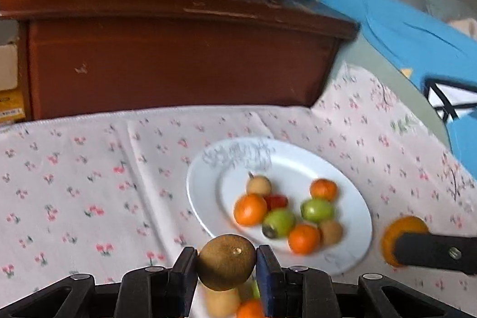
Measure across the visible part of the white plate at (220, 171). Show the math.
True size ~ 20.6 cm
Opposite edges: (190, 165), (371, 239)
Size in pixels = sqrt((371 - 190)**2 + (239 - 165)**2) = 196 px
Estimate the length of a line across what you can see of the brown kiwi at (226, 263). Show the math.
True size ~ 2.5 cm
Opposite edges: (226, 234), (226, 290)
Size in pixels = 290 - 234 = 56 px
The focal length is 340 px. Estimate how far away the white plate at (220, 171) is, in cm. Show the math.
Depth = focal length * true size / size in pixels = 340 * 20.6 / 196 = 35.7 cm
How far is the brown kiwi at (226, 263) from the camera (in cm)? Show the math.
Depth = focal length * true size / size in pixels = 340 * 2.5 / 56 = 15.2 cm
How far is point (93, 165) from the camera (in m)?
0.342
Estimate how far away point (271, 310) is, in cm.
10.3
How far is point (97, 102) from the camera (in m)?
0.392
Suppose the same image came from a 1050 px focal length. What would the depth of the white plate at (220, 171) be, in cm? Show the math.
Depth = focal length * true size / size in pixels = 1050 * 20.6 / 196 = 110.4 cm
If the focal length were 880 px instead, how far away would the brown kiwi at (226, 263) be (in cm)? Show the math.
Depth = focal length * true size / size in pixels = 880 * 2.5 / 56 = 39.3 cm
